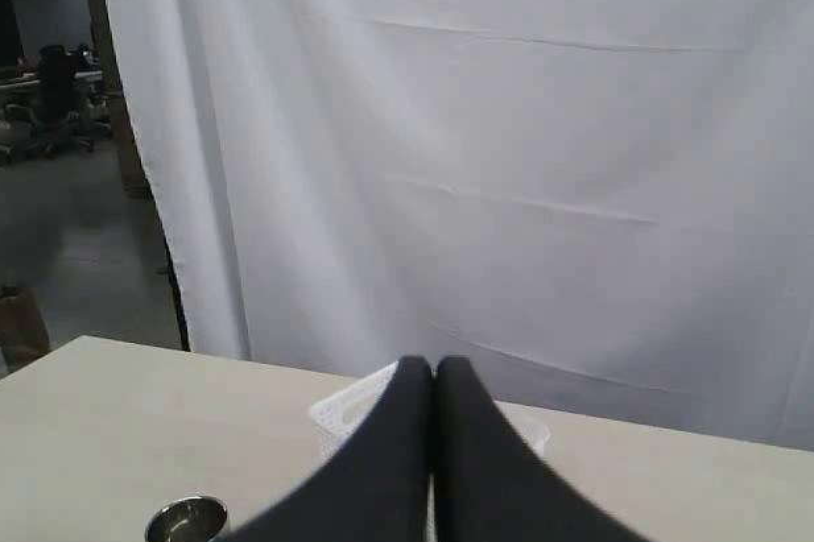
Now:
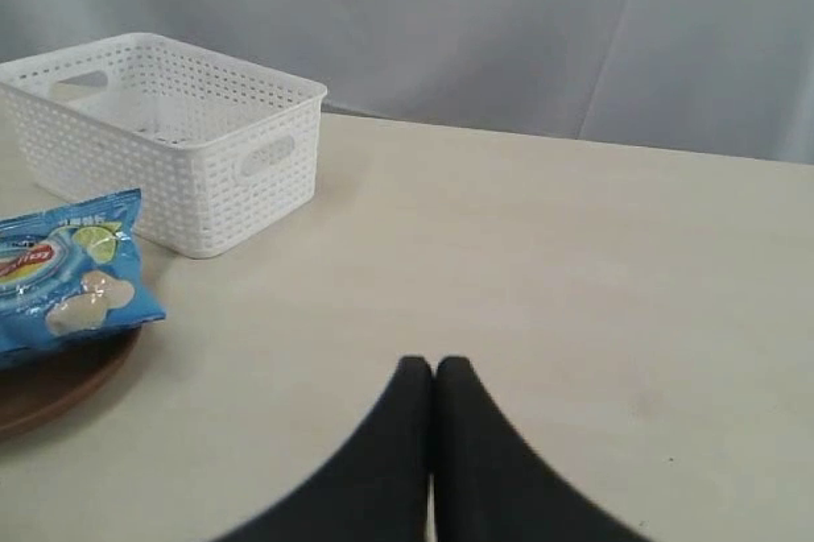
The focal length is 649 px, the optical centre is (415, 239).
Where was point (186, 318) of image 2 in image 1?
out of view
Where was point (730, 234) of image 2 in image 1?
out of view
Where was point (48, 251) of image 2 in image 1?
out of view
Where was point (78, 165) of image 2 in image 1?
hidden
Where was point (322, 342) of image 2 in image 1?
out of view
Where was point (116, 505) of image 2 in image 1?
out of view
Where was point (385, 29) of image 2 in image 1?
[588, 305]
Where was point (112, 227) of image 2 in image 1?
out of view
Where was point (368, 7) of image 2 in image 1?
[573, 287]
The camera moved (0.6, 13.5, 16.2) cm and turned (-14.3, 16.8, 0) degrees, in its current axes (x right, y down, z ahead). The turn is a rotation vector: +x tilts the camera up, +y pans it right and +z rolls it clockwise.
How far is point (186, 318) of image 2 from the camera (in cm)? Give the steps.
Match in image 1: out of view, so can't triangulate
Depth by eye ≈ 40.5 cm
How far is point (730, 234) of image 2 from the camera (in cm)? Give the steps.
Match in image 1: out of view, so can't triangulate
Depth by eye ≈ 54.1 cm
